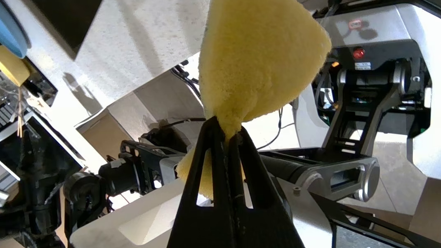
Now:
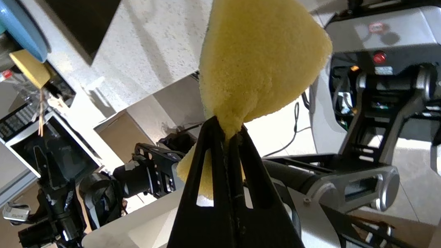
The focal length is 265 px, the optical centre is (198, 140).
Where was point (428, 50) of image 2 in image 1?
[403, 46]
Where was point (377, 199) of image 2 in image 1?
[359, 190]
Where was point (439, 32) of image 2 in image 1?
[413, 28]
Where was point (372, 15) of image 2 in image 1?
[351, 12]
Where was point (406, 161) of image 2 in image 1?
[384, 155]
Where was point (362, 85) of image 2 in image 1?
[342, 81]
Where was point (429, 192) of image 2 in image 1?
[405, 183]
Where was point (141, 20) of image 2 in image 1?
[130, 7]
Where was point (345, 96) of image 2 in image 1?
[327, 92]
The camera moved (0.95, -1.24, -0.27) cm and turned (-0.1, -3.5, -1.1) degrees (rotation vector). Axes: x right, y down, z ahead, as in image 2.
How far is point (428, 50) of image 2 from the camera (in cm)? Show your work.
Same point in image 1: (403, 46)
Lens distortion: too large to triangulate
Depth by eye ≈ 69.1 cm
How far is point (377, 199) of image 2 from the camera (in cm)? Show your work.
Same point in image 1: (359, 190)
Lens distortion: small
Corrected for the turn = (359, 190) rotated by (0.1, 3.5, 1.1) degrees = (381, 195)
Shift in x = 381 − 377 = 4 px, too small to triangulate
Depth by eye ≈ 69.9 cm
